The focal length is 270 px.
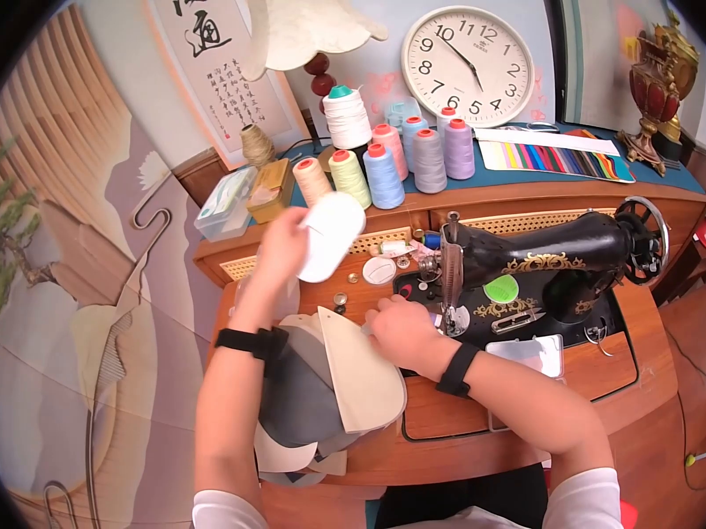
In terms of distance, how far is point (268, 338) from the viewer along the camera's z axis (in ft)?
1.00

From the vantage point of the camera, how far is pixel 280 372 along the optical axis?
0.35 metres

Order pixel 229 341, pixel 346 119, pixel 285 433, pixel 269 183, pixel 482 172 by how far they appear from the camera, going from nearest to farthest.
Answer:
pixel 229 341
pixel 285 433
pixel 346 119
pixel 482 172
pixel 269 183

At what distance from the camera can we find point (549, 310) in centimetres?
35.3

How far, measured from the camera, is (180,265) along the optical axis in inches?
35.35

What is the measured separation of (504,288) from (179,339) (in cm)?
115.2

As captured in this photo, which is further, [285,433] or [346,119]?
[346,119]

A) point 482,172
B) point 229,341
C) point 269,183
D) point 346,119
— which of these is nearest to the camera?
point 229,341

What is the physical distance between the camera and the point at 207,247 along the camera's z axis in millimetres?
551

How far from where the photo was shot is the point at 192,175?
797mm

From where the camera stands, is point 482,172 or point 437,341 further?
point 482,172

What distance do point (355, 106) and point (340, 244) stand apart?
0.695 feet

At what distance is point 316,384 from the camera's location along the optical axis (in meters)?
0.34

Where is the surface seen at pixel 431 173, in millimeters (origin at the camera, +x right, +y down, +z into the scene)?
(127, -152, 414)

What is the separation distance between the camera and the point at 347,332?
417mm

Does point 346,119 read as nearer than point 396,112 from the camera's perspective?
Yes

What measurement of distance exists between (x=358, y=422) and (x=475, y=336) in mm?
222

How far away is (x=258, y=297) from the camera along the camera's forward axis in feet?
0.97

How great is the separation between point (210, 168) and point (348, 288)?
66.9 centimetres

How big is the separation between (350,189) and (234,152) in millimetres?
525

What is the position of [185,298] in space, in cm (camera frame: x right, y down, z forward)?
(-66.7, 12.1, 92.5)

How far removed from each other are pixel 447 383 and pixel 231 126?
78.8cm

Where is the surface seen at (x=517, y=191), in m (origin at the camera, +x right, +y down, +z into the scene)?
(0.281, -0.132, 0.396)
